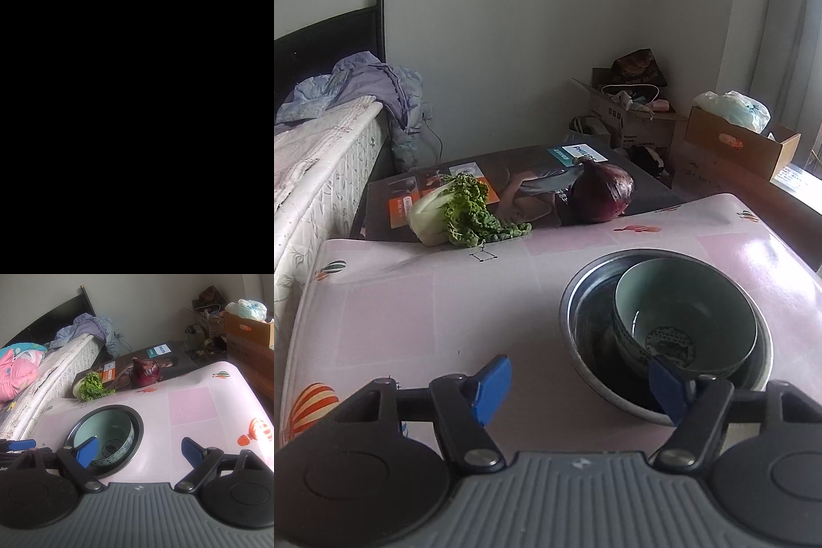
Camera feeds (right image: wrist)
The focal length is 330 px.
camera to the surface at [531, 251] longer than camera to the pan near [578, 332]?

Yes.

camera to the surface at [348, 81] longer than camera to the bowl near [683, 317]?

Yes.

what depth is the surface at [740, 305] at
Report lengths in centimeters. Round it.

23 centimeters or so.

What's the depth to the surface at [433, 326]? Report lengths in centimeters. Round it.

Depth: 29 centimeters.

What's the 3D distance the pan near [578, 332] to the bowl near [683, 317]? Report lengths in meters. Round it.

approx 0.10 meters

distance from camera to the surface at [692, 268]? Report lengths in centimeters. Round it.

It's about 26 centimeters away.

